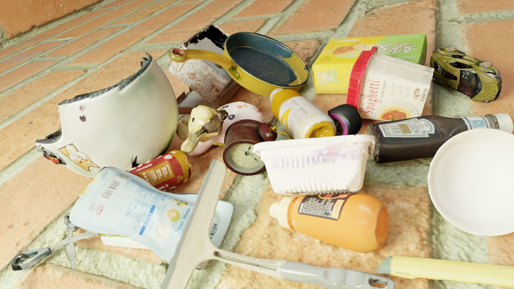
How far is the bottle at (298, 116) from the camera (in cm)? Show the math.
Endpoints: (273, 90), (333, 136)
True size ≈ 13.6 cm
Size in pixels = √((333 - 273)² + (136 - 90)²) = 76 px
Focal length ≈ 370 px
Depth = focal length × true size / size in pixels = 370 × 13.6 / 76 = 66.2 cm
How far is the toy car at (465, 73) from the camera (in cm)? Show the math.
Endpoints: (430, 58), (501, 89)
True size ≈ 13.9 cm
Size in pixels = √((501 - 430)² + (89 - 58)²) = 77 px
Depth = focal length × true size / size in pixels = 370 × 13.9 / 77 = 66.8 cm
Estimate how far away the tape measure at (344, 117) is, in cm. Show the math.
Endpoints: (341, 104), (353, 134)
True size ≈ 5.5 cm
Size in pixels = √((353 - 341)² + (134 - 104)²) = 32 px
Depth = focal length × true size / size in pixels = 370 × 5.5 / 32 = 63.6 cm
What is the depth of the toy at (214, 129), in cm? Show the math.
Endpoints: (180, 150), (259, 112)
True size ≈ 16.9 cm
Size in pixels = √((259 - 180)² + (150 - 112)²) = 88 px
Depth = focal length × true size / size in pixels = 370 × 16.9 / 88 = 71.1 cm
